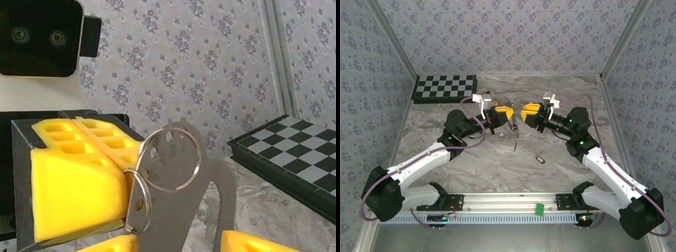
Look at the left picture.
(1) Please report the distance between the lens and the tag seen at x=177, y=198. (in centimeters) A rough figure will do.
Solution: about 12 cm
(2) Please report the distance between the lens and pixel x=16, y=146. (in centimeters) A rough figure will do.
Solution: about 15 cm
(3) Please report the distance between the lens and pixel x=152, y=89. (in centimeters) A rough figure will do.
Solution: about 79 cm
(4) Please report the distance between the lens and pixel x=307, y=161. (in centimeters) A rough figure will do.
Solution: about 65 cm
(5) Please report the distance between the lens and pixel x=312, y=178. (in centimeters) A rough figure will do.
Solution: about 59 cm
(6) Please report the distance between the lens and pixel x=159, y=156. (in centimeters) A rough figure will do.
Solution: about 12 cm
